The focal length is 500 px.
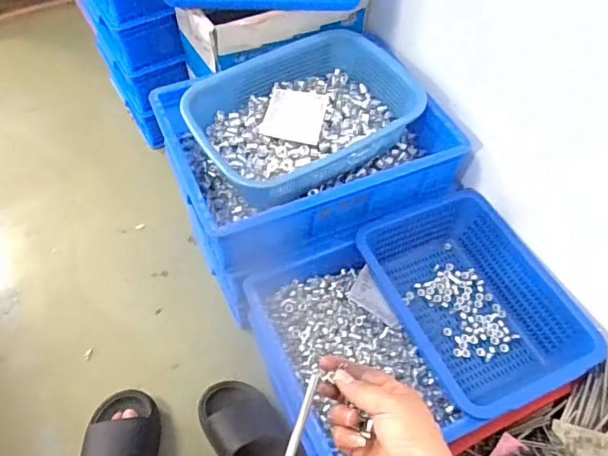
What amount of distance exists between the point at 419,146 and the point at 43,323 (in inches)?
28.26

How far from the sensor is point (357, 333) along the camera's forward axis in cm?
73.4

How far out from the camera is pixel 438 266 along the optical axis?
32.98 inches

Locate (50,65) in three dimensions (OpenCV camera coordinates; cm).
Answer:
(-67.1, -43.0, 128.5)

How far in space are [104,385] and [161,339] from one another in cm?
12.1

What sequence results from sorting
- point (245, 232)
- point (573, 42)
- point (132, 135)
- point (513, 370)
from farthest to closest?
point (132, 135)
point (573, 42)
point (513, 370)
point (245, 232)

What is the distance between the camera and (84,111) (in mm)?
1218

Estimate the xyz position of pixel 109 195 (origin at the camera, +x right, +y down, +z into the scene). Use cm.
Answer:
(-42.2, -7.0, 106.3)

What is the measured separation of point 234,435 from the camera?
27.84 inches

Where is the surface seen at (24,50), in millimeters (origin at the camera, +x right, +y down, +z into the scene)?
(-754, -478, 1308)

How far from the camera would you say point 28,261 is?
3.045 ft

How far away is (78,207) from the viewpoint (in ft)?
3.41

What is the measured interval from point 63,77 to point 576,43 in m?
1.17

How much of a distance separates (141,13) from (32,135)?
476mm

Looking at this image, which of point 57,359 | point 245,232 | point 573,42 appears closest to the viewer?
point 245,232

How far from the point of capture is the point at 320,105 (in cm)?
81.1

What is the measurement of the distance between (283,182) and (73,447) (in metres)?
0.52

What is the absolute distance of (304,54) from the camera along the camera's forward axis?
2.821ft

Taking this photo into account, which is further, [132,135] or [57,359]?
[132,135]

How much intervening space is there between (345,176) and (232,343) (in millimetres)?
371

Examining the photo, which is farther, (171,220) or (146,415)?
(171,220)

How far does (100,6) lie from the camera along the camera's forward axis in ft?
2.92

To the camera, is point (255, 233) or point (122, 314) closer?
point (255, 233)
